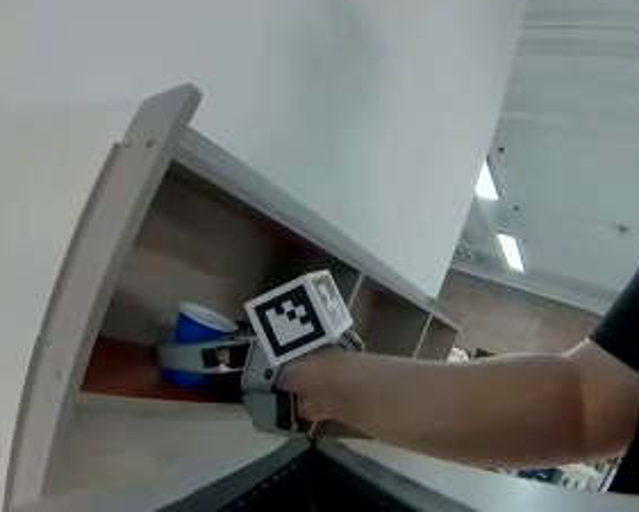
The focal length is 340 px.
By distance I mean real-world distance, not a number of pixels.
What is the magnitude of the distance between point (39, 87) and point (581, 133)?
2.781m

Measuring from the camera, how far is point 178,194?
39.6cm

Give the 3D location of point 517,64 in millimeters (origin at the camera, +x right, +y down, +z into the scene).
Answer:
(1187, -1154, 1770)

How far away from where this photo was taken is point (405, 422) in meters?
0.286

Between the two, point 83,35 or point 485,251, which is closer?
point 83,35

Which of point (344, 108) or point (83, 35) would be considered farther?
point (344, 108)

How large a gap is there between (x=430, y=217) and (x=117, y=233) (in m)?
0.798

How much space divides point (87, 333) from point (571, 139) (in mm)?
2874

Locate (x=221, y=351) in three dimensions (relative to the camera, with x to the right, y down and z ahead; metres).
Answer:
(-0.095, 0.093, 0.318)

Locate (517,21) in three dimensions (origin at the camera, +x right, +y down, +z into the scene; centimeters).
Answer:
(79.2, -94.2, 112.6)

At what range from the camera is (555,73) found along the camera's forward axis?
1.677m

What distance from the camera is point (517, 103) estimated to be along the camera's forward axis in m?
2.081

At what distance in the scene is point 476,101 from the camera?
959 millimetres

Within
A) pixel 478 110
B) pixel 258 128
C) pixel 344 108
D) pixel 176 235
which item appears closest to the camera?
pixel 176 235

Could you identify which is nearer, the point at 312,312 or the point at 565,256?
the point at 312,312

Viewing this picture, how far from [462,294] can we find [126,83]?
226.79 inches

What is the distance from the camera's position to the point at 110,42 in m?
0.290

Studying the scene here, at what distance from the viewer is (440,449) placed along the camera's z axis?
0.912ft

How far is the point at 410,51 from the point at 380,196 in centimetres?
31.9

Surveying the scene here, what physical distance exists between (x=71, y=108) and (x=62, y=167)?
2.37 inches

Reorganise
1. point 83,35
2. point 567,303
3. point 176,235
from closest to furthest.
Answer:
point 83,35, point 176,235, point 567,303

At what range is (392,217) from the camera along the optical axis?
2.454 feet

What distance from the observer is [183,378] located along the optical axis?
0.340m
